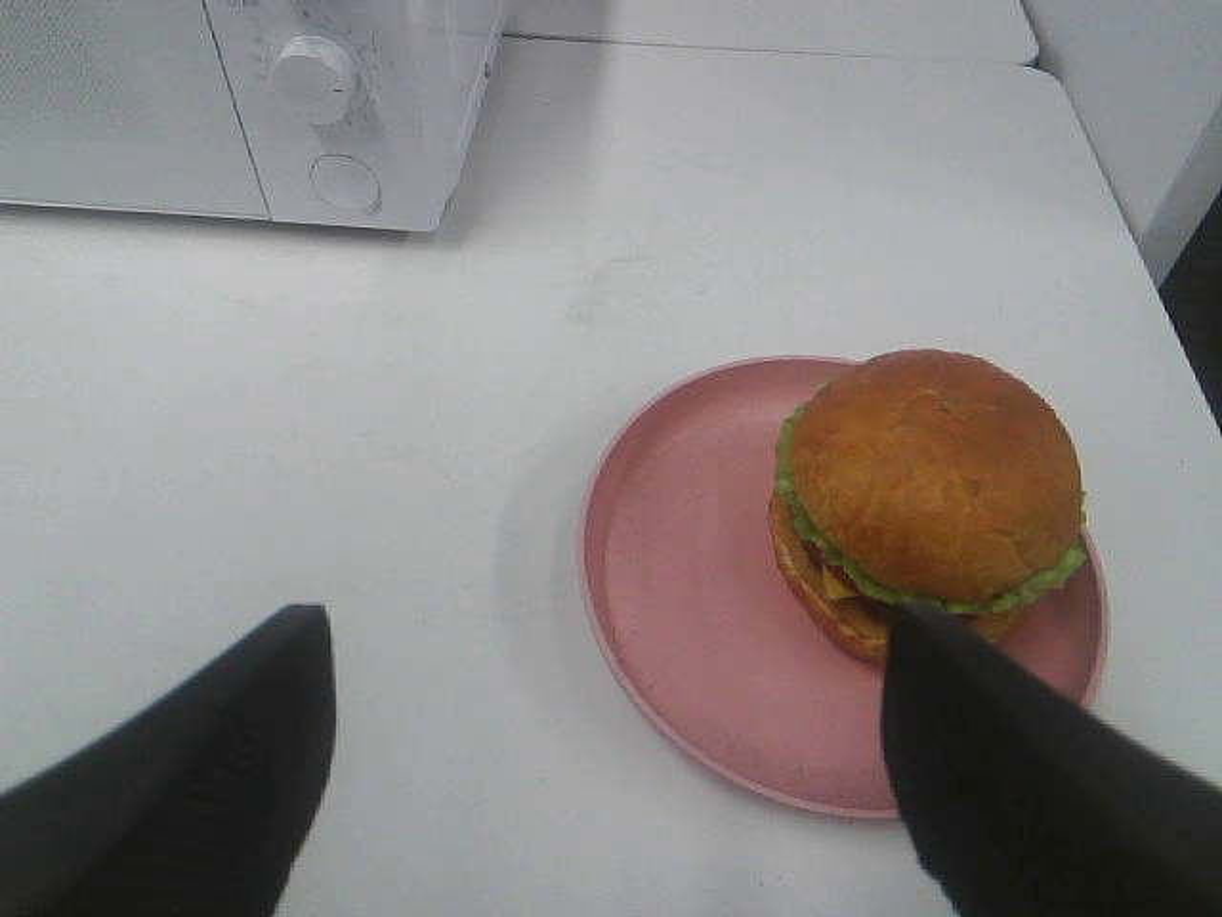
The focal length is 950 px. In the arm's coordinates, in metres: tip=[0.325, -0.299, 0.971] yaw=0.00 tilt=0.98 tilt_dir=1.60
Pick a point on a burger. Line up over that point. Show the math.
Burger: at (928, 499)
Spot straight below the gripper: below the picture
Offset right in the picture ≈ 0.106 m
Offset up in the picture ≈ 0.121 m
Picture right, in the arm's axes = (cos(yaw), sin(yaw)) = (cos(0.00), sin(0.00)) = (1.000, 0.000)
Picture up, in the arm's axes = (-sin(yaw), cos(yaw)) = (0.000, 1.000)
Move = offset right * picture right + offset up * picture up = 0.106 * (1.000, 0.000) + 0.121 * (0.000, 1.000) = (0.106, 0.121) m
Target = tip + move = (0.325, -0.299) + (0.106, 0.121) = (0.431, -0.178) m
Distance to move = sqrt(0.106^2 + 0.121^2) = 0.161 m
Lined up before moving (within 0.02 m)? 0.161 >= 0.02, so no
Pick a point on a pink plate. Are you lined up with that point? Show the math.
Pink plate: at (686, 572)
Spot straight below the gripper: below the picture
Offset right in the picture ≈ 0.028 m
Offset up in the picture ≈ 0.135 m
Picture right, in the arm's axes = (cos(yaw), sin(yaw)) = (cos(0.00), sin(0.00)) = (1.000, 0.000)
Picture up, in the arm's axes = (-sin(yaw), cos(yaw)) = (0.000, 1.000)
Move = offset right * picture right + offset up * picture up = 0.028 * (1.000, 0.000) + 0.135 * (0.000, 1.000) = (0.028, 0.135) m
Target = tip + move = (0.325, -0.299) + (0.028, 0.135) = (0.353, -0.164) m
Distance to move = sqrt(0.028^2 + 0.135^2) = 0.138 m
Lined up (within 0.02 m)? 0.138 >= 0.02, so no
